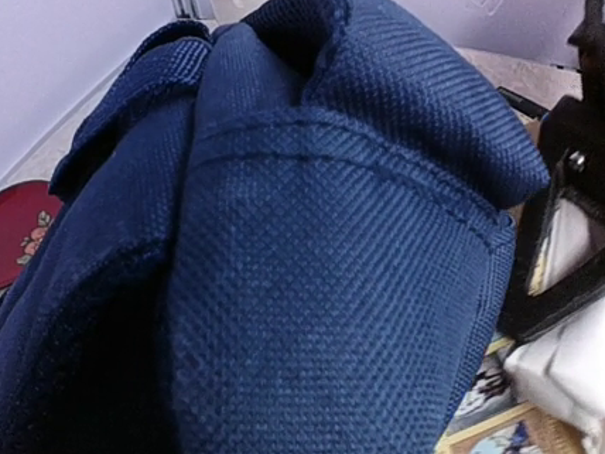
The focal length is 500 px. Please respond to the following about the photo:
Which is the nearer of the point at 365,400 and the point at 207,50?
the point at 365,400

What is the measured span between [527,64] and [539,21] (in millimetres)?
90

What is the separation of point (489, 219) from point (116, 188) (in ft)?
0.17

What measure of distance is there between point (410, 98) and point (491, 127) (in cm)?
1.4

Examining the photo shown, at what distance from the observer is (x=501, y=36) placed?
672 millimetres

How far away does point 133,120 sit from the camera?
7.5 centimetres

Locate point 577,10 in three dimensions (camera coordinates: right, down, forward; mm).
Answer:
(395, -296, 587)

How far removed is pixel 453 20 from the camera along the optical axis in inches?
27.07

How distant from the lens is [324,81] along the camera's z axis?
0.06 metres

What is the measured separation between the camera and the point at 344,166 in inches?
2.29

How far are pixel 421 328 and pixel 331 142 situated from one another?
0.080 ft

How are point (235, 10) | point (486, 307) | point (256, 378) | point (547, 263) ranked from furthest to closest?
point (235, 10) > point (547, 263) > point (486, 307) > point (256, 378)

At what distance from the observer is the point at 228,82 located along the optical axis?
6.6cm

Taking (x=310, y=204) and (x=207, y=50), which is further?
(x=207, y=50)

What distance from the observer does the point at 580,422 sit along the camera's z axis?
0.12m

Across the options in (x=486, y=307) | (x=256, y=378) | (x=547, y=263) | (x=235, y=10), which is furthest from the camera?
(x=235, y=10)

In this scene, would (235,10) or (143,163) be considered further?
(235,10)

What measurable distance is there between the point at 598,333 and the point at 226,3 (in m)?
0.51

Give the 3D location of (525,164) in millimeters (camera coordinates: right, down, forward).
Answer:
(33, -9, 68)

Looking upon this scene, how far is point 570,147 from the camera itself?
0.523ft

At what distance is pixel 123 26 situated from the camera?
0.73 m

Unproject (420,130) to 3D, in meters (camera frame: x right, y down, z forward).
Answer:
(0.015, -0.012, 0.063)

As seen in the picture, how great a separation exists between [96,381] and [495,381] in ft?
0.41
